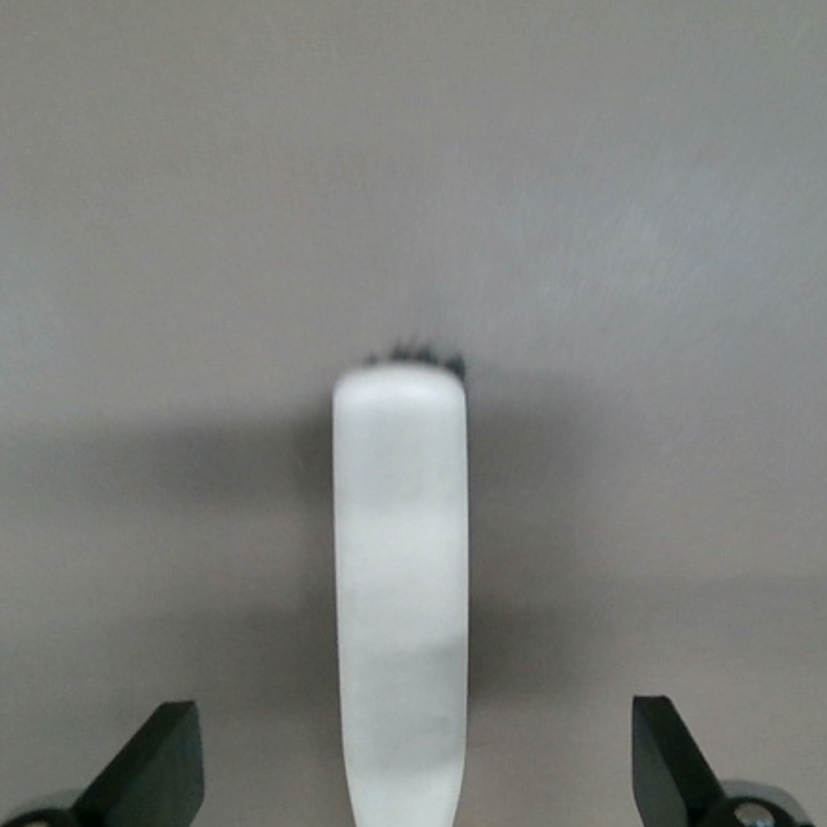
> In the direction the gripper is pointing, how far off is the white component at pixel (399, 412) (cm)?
5.3 cm
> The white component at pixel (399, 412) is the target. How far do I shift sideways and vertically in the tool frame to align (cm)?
left: 0.7 cm; up: 6.3 cm
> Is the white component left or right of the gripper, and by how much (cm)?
left: 0.7 cm
